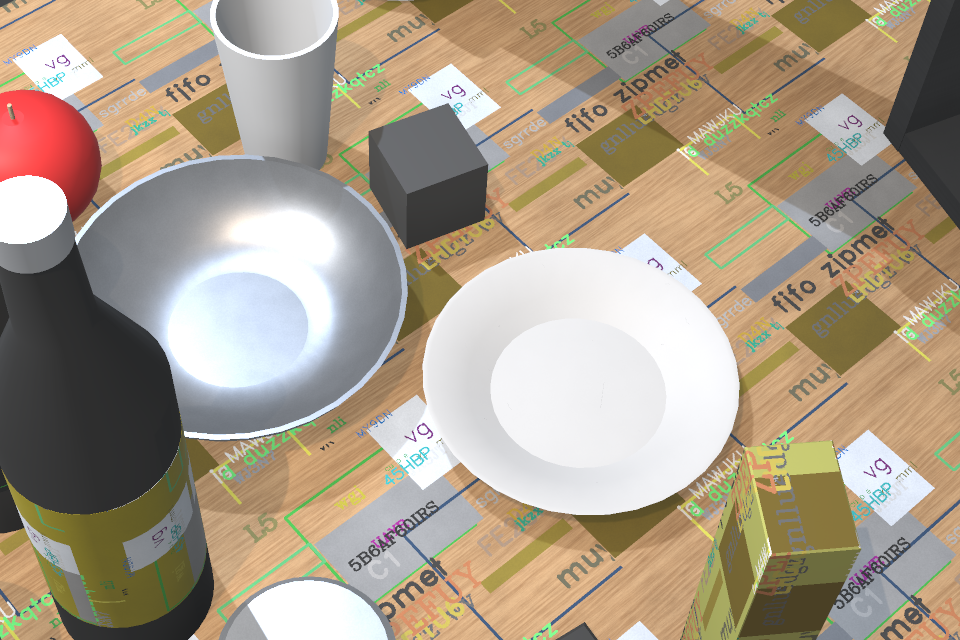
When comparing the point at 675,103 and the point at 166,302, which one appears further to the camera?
the point at 675,103

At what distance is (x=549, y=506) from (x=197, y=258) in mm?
250

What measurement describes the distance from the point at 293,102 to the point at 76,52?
193mm

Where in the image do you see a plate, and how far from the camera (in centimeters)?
(580,381), 89.8 centimeters

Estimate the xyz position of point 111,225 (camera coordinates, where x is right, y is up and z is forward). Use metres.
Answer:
(-0.200, 0.051, 0.909)

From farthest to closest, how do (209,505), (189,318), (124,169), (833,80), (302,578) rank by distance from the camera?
(833,80) → (124,169) → (189,318) → (209,505) → (302,578)

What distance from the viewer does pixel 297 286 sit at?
36.44 inches

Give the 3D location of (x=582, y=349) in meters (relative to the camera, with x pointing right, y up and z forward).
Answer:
(0.056, -0.016, 0.909)

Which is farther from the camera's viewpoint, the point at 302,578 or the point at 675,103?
the point at 675,103

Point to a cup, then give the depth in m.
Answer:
(281,85), 0.891 m

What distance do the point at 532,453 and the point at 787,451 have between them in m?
0.234

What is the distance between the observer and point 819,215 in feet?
3.196

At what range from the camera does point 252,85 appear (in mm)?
894

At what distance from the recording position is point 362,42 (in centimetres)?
103.8

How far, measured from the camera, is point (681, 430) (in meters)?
0.876

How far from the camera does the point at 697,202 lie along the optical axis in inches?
38.43

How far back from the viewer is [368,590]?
828mm

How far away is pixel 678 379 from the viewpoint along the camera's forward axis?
2.942 ft

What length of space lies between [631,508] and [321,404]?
167mm
